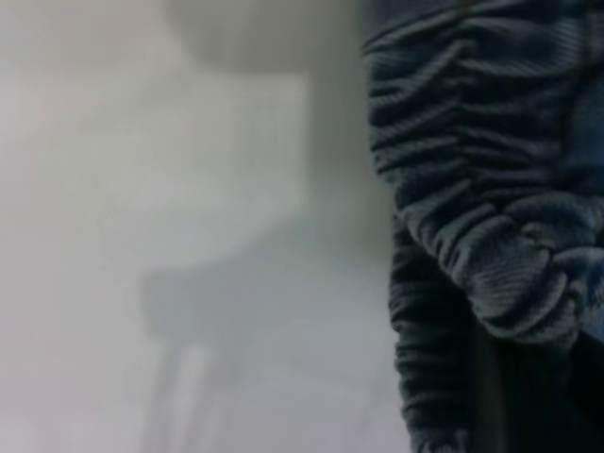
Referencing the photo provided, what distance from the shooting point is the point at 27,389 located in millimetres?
175

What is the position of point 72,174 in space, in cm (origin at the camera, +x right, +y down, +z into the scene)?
(-6.4, -1.6, 15.8)

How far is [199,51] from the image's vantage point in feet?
0.492

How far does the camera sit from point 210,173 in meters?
0.160

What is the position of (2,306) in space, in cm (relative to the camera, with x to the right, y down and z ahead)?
(-8.7, 2.1, 16.6)

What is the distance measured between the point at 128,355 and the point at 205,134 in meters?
0.073

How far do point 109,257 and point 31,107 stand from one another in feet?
0.148

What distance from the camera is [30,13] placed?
14.3cm

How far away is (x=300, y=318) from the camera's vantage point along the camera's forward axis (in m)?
0.173

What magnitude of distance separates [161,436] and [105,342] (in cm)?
3.7

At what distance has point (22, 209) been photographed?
0.518 feet

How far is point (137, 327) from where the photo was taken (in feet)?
0.574

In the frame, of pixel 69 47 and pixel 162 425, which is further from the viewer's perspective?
pixel 162 425

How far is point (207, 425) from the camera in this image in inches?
7.29

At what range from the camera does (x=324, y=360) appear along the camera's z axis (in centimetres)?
17.7

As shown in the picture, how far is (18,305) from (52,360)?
0.021m

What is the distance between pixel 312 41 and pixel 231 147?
0.115 feet

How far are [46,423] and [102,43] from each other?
0.380ft

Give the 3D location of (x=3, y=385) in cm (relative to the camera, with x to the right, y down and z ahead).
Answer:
(-9.1, 4.5, 17.3)
